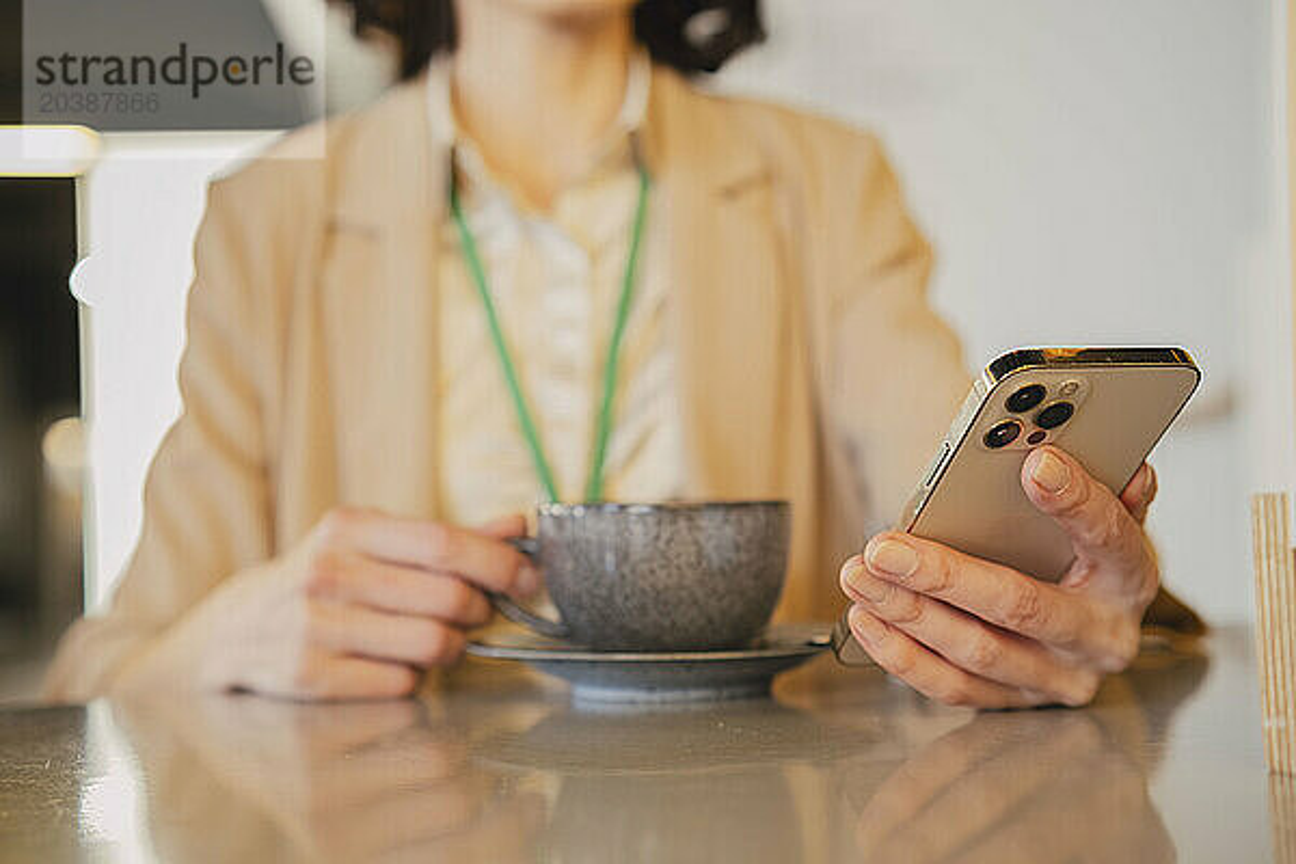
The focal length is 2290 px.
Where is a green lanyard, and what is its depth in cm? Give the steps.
Location: (510, 363)
Opposite edges: (454, 182), (588, 497)
Size in the image = sqrt((588 - 454)^2 + (497 - 182)^2) = 342 px
Real size ≈ 18.6 cm
Distance = focal length * real size / size in the image = 2290 * 18.6 / 342 = 124.5 cm
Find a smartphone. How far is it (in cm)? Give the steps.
Location: (1024, 422)
Opposite edges: (834, 629), (1180, 348)
Size in the image = sqrt((1180 - 834)^2 + (629 - 348)^2) = 446 px
Real size ≈ 16.0 cm
Distance = focal length * real size / size in the image = 2290 * 16.0 / 446 = 82.2 cm
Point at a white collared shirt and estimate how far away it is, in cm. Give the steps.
Location: (554, 333)
Opposite edges: (562, 497), (631, 65)
Size in the image = sqrt((631 - 562)^2 + (497 - 65)^2) = 437 px
Real size ≈ 24.0 cm
Distance = focal length * real size / size in the image = 2290 * 24.0 / 437 = 125.8 cm
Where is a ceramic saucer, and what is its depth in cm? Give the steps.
Location: (659, 664)
Opposite edges: (474, 655), (828, 646)
Size in the image = sqrt((828 - 474)^2 + (655 - 646)^2) = 354 px
Real size ≈ 14.7 cm
Distance = focal length * real size / size in the image = 2290 * 14.7 / 354 = 95.1 cm
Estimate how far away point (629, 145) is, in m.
1.280
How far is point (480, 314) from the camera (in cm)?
126.0
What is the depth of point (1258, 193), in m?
1.250
